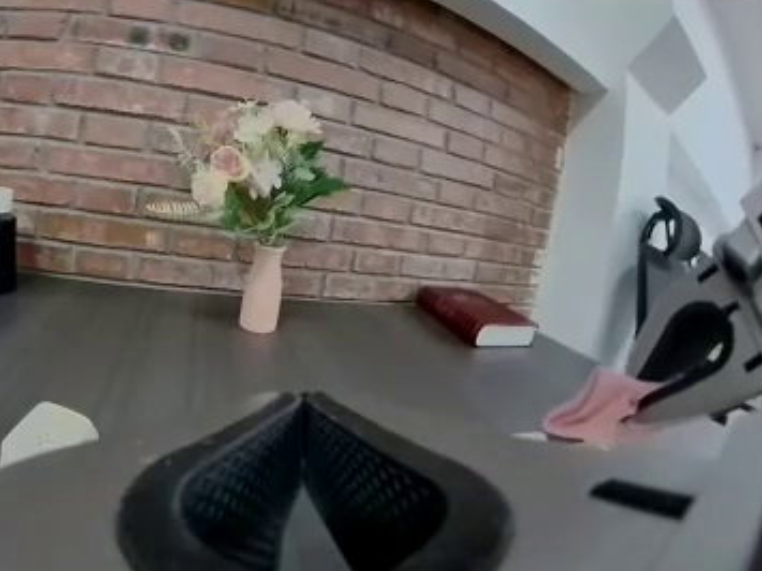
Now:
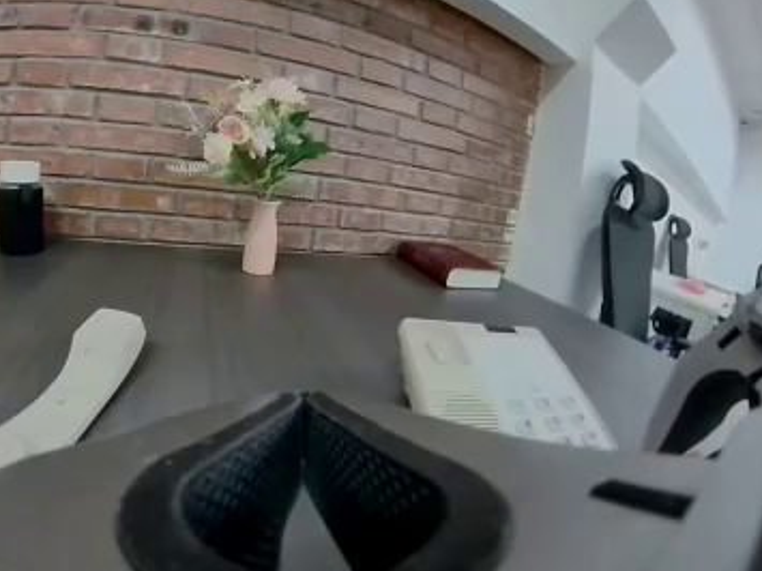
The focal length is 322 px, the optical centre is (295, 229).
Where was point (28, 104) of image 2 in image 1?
[9, 121]
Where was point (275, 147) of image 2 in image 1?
[282, 184]
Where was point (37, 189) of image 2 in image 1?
[8, 221]
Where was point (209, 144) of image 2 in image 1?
[199, 181]
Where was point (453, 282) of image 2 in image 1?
[483, 340]
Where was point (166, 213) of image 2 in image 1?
[156, 251]
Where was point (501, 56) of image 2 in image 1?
[530, 83]
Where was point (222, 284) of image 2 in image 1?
[212, 339]
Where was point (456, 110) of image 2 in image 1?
[483, 141]
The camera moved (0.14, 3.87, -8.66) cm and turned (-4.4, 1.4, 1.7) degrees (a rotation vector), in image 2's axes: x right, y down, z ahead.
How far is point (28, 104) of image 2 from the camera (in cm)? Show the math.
Same point in image 1: (9, 121)
Lens distortion: too large to triangulate
Depth ≈ 50.7 cm
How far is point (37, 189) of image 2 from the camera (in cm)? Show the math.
Same point in image 1: (8, 221)
Lens distortion: too large to triangulate
Depth ≈ 45.6 cm
